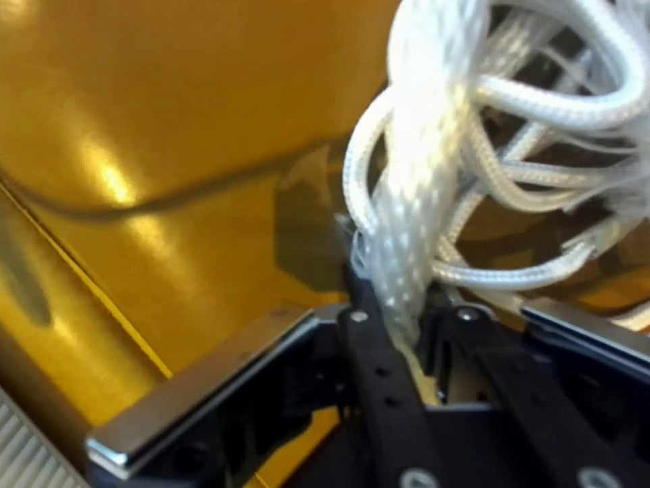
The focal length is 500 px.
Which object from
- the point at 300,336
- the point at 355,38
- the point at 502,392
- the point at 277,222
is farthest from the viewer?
the point at 277,222

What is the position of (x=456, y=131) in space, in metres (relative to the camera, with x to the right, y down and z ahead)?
(0.034, -0.029, 0.130)

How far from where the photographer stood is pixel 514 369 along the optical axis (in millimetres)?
101

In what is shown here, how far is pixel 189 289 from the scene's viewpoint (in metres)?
0.186

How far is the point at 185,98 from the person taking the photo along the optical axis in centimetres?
15.7

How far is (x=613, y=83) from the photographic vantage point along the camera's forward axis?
0.444 feet

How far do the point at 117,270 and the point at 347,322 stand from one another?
0.104 meters

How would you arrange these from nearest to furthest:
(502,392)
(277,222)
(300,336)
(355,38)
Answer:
(502,392) → (300,336) → (355,38) → (277,222)

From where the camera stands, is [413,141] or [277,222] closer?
[413,141]

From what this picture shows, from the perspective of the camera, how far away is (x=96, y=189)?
17.2 cm

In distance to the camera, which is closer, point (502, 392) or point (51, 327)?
point (502, 392)

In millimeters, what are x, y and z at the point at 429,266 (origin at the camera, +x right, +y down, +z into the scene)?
(30, 7, 145)

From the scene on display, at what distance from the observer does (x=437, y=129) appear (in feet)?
0.423

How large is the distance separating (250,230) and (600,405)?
114mm

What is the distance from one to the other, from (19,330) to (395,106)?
0.167 metres

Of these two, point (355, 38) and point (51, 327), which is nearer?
point (355, 38)

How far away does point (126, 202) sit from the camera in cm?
17.3

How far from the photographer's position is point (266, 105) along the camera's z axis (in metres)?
0.156

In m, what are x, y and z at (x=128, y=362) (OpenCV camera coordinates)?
(-0.080, 0.048, 0.199)

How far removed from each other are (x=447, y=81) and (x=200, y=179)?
0.086m

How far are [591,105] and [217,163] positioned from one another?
10.9 centimetres

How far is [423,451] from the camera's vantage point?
3.00 inches

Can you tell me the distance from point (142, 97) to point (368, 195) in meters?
0.079
